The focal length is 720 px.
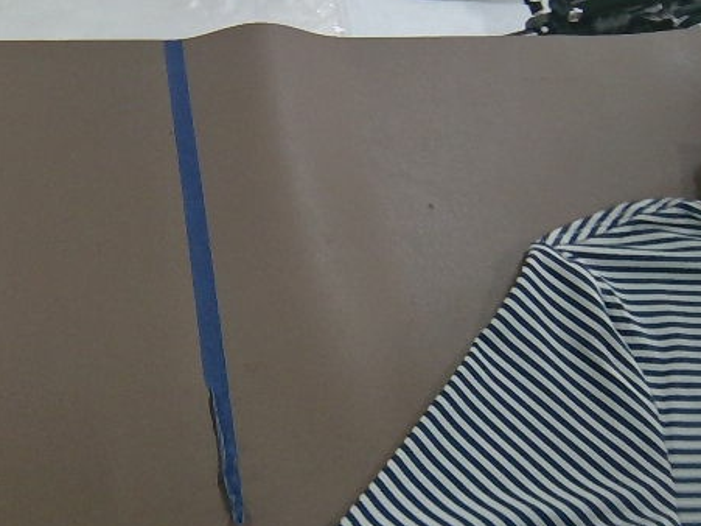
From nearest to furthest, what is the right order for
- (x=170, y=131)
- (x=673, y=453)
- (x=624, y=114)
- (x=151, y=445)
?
(x=151, y=445)
(x=673, y=453)
(x=170, y=131)
(x=624, y=114)

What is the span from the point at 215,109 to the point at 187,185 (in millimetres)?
51

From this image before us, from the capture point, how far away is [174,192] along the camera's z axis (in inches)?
13.70

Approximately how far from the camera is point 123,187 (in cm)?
34.3

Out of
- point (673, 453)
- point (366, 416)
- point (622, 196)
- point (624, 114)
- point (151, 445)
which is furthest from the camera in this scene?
point (624, 114)

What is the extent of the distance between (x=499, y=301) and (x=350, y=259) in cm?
7.6

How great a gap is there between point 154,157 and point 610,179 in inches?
9.78

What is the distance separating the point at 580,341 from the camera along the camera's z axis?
352mm

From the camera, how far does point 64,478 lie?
0.274 m

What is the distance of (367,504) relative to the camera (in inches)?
11.61

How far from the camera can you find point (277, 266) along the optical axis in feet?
1.118

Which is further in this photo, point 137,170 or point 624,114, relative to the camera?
point 624,114

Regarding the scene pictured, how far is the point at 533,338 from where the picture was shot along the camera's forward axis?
13.77 inches

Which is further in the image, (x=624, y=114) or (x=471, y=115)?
(x=624, y=114)

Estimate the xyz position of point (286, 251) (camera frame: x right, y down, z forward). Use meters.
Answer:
(-0.031, -0.006, 0.345)

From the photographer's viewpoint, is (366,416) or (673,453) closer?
(366,416)

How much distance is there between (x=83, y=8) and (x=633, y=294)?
427 mm

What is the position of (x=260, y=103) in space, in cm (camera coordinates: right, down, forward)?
(-4.8, -8.5, 38.5)

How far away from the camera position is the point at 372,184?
37.6 centimetres

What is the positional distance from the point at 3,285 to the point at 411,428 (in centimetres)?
18.9

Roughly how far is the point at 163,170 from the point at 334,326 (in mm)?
115

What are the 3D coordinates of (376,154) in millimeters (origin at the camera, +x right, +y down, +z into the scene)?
(14, -57, 386)

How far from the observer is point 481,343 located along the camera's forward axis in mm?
347
